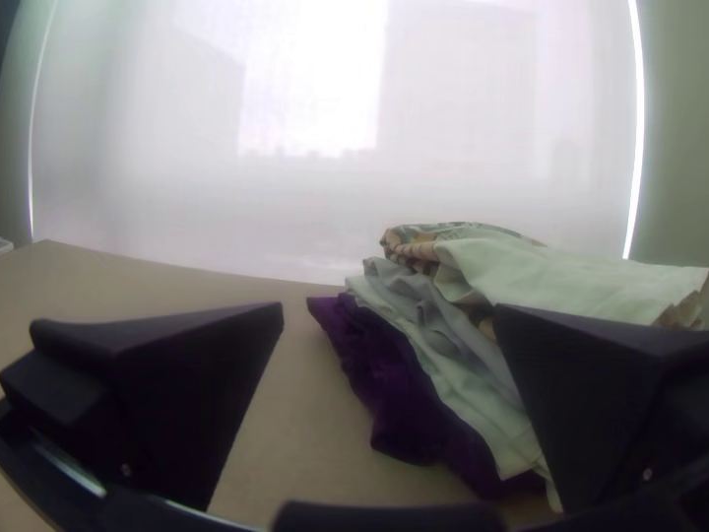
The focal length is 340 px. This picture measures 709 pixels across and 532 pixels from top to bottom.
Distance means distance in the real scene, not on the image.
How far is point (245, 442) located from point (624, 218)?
835mm

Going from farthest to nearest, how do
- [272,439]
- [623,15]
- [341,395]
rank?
1. [623,15]
2. [341,395]
3. [272,439]

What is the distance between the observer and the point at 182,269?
1.922 ft

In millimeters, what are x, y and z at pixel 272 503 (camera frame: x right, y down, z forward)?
(-59, 161, 182)

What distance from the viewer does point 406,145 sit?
0.615 meters

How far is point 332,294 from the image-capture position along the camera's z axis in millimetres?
543

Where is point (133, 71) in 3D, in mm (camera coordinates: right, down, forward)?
(-589, -466, 622)

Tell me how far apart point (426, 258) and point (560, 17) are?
69.3cm

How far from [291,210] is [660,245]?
2.691 ft

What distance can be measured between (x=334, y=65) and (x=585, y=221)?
24.88 inches

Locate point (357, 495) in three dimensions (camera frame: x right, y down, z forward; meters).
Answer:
(-0.002, 0.160, 0.196)

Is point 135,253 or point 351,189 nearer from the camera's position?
point 351,189

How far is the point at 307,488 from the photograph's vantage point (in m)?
0.199

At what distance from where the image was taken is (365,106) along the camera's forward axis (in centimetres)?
60.2

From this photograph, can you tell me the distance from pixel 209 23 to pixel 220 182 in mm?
383

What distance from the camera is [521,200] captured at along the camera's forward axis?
619 mm

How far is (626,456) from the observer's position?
0.042 m

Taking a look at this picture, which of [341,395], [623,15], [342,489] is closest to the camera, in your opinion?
[342,489]

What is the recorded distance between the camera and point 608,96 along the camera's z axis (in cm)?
52.2

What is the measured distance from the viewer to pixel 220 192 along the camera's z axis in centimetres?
68.2

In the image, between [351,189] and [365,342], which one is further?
[351,189]

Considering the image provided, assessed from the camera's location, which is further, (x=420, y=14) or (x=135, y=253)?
(x=135, y=253)

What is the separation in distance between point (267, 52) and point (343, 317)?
56.6 cm
